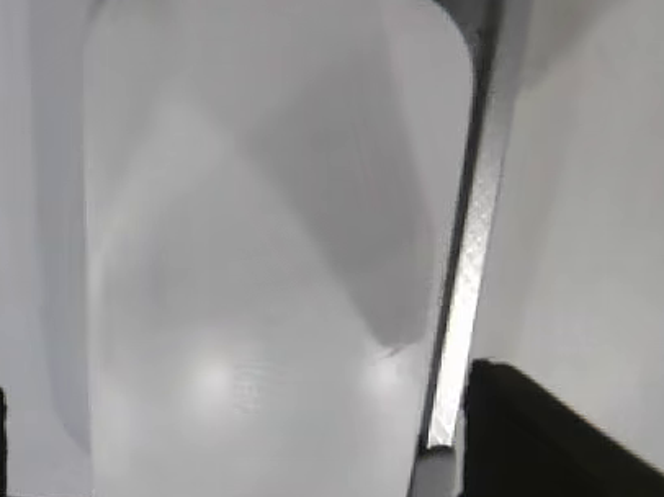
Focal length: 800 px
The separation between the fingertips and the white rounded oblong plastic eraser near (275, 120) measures 47 millimetres.
